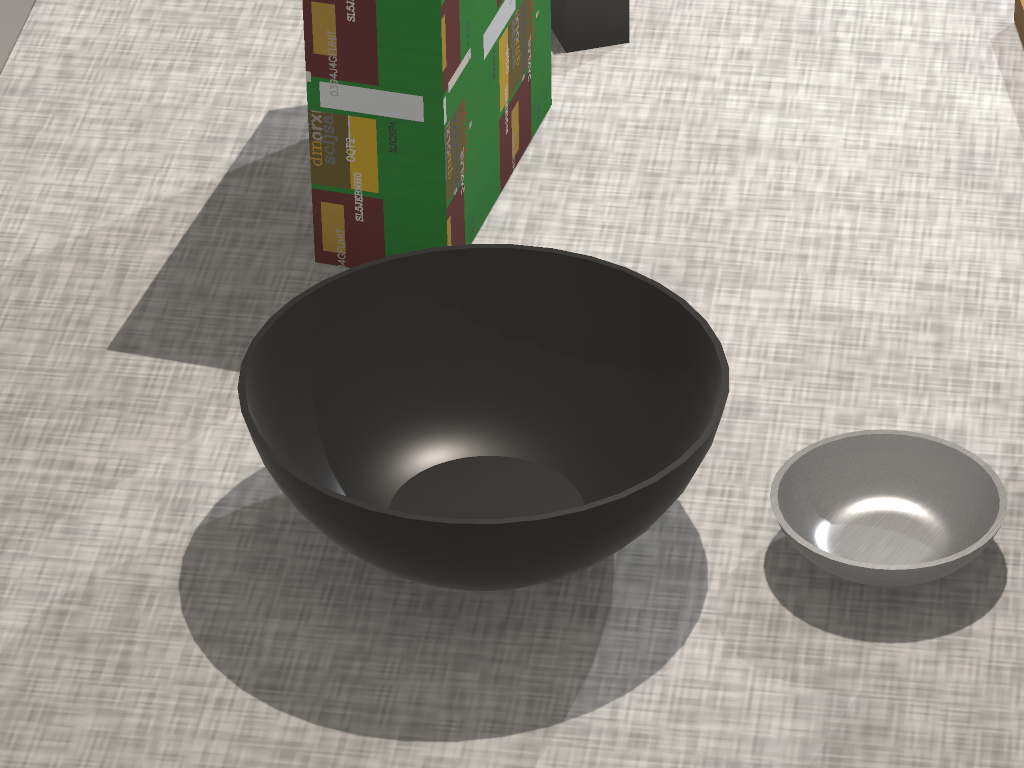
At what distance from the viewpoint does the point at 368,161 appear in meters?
1.859

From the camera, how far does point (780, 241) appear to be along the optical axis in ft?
6.259

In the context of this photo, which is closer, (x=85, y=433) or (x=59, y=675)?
(x=59, y=675)

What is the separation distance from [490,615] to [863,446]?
17.3cm

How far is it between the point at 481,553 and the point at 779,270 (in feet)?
1.008

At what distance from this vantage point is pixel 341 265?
74.61 inches

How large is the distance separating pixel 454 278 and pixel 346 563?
0.452 feet

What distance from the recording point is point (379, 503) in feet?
5.717

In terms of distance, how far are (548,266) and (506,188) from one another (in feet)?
0.582

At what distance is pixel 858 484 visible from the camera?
5.714ft

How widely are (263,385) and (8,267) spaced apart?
22.2 cm

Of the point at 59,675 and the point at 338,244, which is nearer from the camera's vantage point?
the point at 59,675

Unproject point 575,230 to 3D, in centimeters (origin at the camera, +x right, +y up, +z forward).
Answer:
(2.8, 6.9, 191.8)

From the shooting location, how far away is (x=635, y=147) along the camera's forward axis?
1975 millimetres

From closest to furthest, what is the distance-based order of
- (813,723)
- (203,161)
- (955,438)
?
(813,723)
(955,438)
(203,161)

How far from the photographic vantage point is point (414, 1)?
5.925 ft

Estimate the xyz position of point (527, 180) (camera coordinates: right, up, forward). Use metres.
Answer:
(0.007, 0.092, 1.953)

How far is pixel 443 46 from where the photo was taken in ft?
5.960

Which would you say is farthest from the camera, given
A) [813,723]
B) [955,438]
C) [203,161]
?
[203,161]

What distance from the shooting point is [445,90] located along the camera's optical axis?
1830 millimetres

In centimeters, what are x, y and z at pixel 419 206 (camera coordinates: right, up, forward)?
(-4.0, 7.7, 186.4)

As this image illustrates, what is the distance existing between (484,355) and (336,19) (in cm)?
16.1
